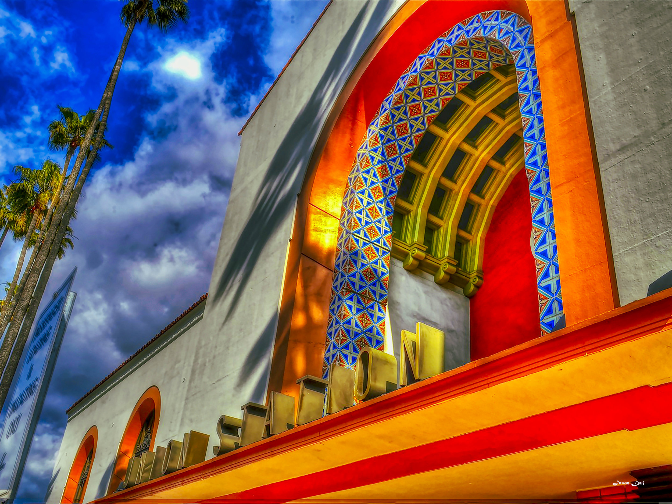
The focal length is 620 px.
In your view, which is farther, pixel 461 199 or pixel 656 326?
pixel 461 199

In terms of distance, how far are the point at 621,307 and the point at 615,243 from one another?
53.1 inches

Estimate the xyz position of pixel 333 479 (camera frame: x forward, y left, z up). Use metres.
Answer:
(5.39, 0.02, -1.99)

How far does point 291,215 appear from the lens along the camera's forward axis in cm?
925

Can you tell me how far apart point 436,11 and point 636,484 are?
6.28 metres

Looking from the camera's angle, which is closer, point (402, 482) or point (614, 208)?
point (614, 208)

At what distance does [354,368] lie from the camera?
22.7 feet

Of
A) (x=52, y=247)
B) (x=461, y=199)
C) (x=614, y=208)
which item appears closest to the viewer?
(x=614, y=208)

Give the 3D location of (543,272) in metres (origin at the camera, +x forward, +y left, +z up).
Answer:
(4.89, -1.64, -0.16)

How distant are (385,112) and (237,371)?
4329mm

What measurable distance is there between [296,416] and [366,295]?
7.21ft

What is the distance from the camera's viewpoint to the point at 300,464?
5277 millimetres

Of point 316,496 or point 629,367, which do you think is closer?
point 629,367

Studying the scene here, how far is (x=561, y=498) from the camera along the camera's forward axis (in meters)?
4.75

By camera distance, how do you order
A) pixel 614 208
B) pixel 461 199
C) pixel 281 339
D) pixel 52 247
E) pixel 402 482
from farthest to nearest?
pixel 52 247, pixel 461 199, pixel 281 339, pixel 402 482, pixel 614 208

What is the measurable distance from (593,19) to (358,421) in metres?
3.64

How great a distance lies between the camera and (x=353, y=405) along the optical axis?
5062 mm

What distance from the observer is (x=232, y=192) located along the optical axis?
475 inches

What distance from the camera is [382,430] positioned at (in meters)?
4.24

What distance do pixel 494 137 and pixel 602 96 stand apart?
16.9ft

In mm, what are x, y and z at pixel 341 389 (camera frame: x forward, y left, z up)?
(5395, -46, -1205)

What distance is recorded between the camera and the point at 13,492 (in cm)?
1085

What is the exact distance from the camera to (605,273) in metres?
4.04
